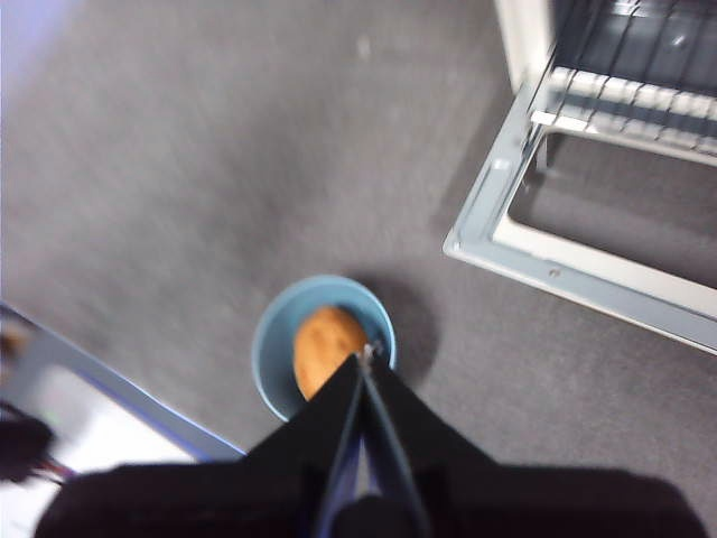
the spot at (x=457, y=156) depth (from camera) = 46.2 centimetres
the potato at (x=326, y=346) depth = 38.5 centimetres
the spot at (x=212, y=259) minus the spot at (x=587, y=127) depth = 14.9 centimetres
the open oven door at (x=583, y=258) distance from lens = 35.6 centimetres
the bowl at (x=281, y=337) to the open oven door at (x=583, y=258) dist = 24.4 centimetres
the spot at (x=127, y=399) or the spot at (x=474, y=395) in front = the spot at (x=474, y=395)
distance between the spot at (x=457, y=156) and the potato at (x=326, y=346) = 21.3 centimetres
